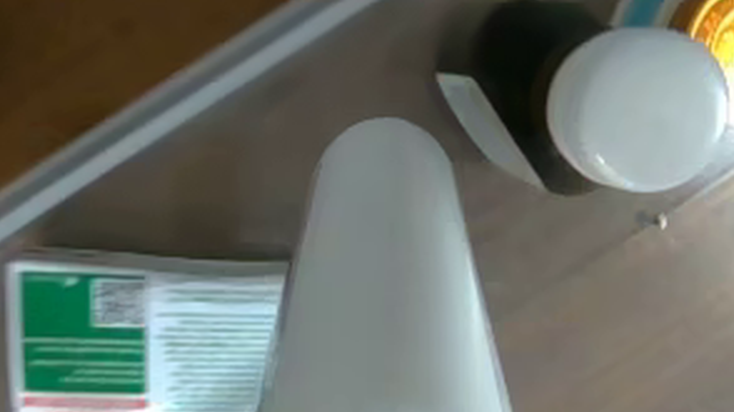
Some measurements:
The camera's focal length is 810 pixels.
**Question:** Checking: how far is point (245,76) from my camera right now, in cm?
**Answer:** Roughly 25 centimeters.

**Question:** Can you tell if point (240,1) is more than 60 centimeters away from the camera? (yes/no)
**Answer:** no

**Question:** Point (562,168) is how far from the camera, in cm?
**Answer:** The camera is 18 centimeters from point (562,168).

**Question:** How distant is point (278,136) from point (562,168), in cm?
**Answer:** Best guess: 11 centimeters.

